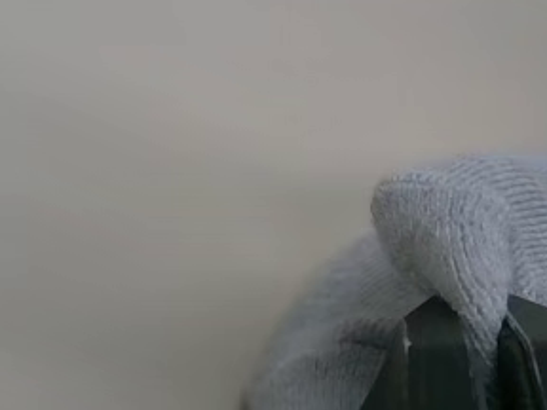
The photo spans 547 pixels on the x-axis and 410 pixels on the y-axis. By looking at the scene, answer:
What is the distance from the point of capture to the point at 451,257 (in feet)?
0.28

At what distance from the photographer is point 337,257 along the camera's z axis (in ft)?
0.43

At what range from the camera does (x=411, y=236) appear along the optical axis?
0.299ft

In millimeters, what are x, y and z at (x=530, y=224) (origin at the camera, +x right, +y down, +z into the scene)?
(39, 3, 109)

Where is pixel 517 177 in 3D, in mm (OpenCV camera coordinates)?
(38, -4, 112)

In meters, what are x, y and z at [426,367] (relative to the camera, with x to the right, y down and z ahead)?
(0.015, 0.015, 0.069)

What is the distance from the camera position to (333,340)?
0.335ft

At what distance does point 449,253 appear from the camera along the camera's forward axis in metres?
0.09

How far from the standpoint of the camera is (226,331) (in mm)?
123

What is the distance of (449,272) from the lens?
0.277 feet

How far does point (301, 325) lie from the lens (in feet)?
0.39

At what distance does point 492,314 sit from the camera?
8.0 centimetres
